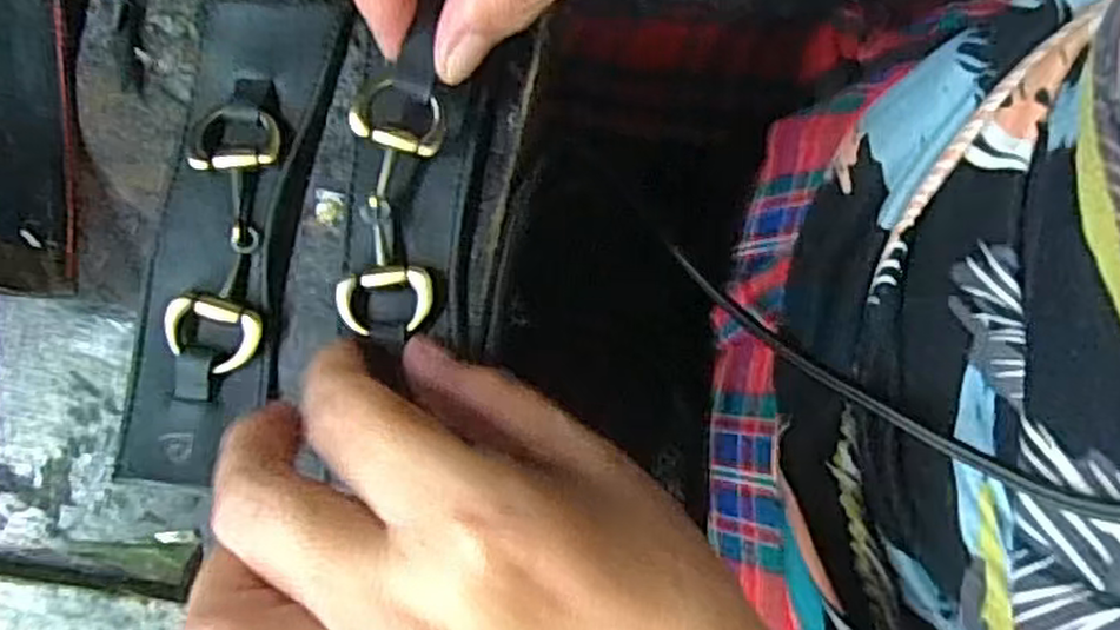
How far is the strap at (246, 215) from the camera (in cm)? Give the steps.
Endpoints: (281, 1), (176, 485)
True size ≈ 13.7 cm
Size in pixels = √((281 - 176)² + (485 - 1)²) = 495 px
Focal length ≈ 890 px
Depth = focal length × true size / size in pixels = 890 × 13.7 / 495 = 24.6 cm
